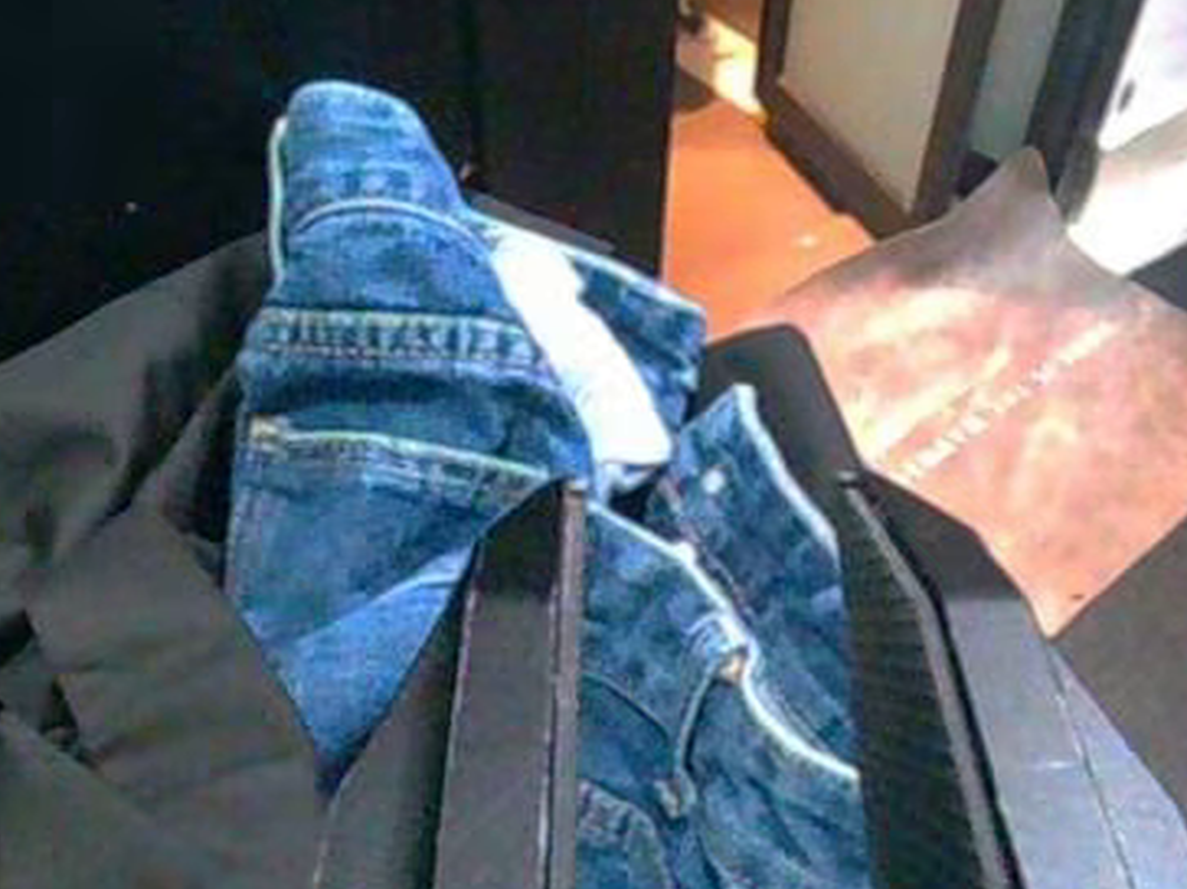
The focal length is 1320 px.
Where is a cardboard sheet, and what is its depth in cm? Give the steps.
Location: (1034, 377)
Endpoints: (885, 238), (1186, 515)
Apparent size = sqrt((1186 - 885)^2 + (515 - 238)^2) = 409 px
True size ≈ 32.8 cm
Depth = focal length * true size / apparent size = 1320 * 32.8 / 409 = 105.9 cm
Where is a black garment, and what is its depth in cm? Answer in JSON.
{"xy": [24, 818], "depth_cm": 20.6}
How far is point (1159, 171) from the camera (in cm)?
125.3
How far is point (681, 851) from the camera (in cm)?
29.1
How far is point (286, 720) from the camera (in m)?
0.23
